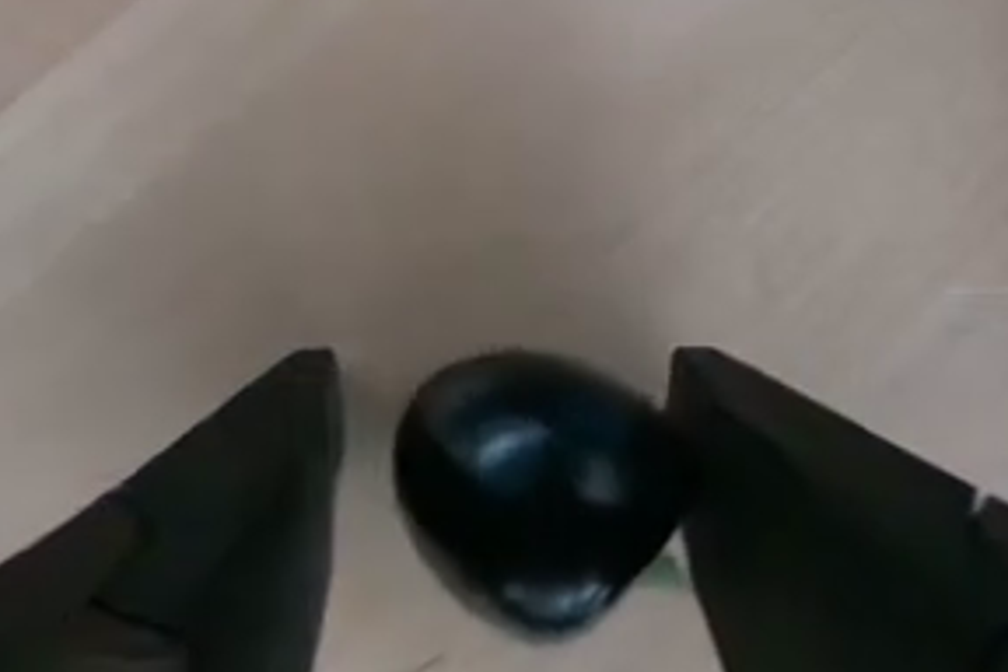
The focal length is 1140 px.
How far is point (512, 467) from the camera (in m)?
0.09
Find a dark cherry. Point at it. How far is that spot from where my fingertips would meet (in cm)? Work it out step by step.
Where the fingertips would meet: pixel (475, 399), depth ≈ 11.0 cm
Dark cherry: pixel (544, 467), depth ≈ 9.0 cm
Forward = object depth − fingertip depth = 9.0 − 11.0 = -2.0 cm
Right of the fingertips ≈ 0.4 cm
Down from the fingertips ≈ 0.2 cm
Straight-line distance = √(forward² + right² + down²) = √((-2.0)² + 0.4² + 0.2²) = 2.0 cm
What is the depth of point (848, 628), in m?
0.06
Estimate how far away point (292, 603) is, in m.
0.08
